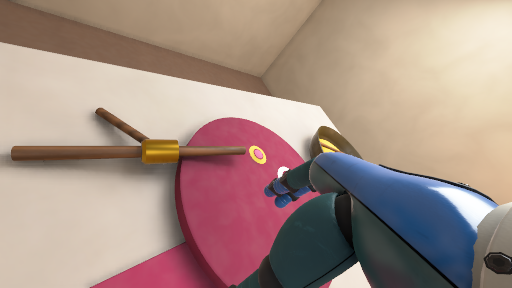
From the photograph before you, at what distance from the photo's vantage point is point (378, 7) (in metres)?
2.013

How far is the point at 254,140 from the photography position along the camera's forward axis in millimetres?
702

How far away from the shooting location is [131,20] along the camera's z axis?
163.4cm

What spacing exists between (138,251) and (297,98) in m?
2.631

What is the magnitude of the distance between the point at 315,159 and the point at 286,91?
111.53 inches

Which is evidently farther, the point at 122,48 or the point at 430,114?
the point at 430,114

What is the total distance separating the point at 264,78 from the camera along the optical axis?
3.072 meters

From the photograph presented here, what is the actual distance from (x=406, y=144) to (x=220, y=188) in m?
2.177

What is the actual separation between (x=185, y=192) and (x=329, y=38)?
2.633 m

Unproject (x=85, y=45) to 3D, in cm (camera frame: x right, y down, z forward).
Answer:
(-125.1, -72.3, 139.5)

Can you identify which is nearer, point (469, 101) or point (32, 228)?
point (32, 228)

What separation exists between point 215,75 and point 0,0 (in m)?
1.564

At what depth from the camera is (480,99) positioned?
1.592m

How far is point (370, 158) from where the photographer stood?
7.067 ft

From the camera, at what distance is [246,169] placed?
58.5cm

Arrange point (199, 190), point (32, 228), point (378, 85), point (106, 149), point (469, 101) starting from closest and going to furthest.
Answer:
point (32, 228), point (106, 149), point (199, 190), point (469, 101), point (378, 85)

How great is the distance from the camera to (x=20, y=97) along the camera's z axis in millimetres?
376

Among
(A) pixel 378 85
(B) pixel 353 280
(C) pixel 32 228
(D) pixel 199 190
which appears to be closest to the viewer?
(C) pixel 32 228

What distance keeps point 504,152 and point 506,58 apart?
0.740 m

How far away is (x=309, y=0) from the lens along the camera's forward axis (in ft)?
7.572

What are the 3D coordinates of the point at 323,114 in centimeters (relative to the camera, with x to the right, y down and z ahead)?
(56.6, -24.8, 159.5)

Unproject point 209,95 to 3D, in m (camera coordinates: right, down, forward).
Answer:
(-0.187, -0.195, 0.765)

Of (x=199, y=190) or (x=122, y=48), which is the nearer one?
(x=199, y=190)
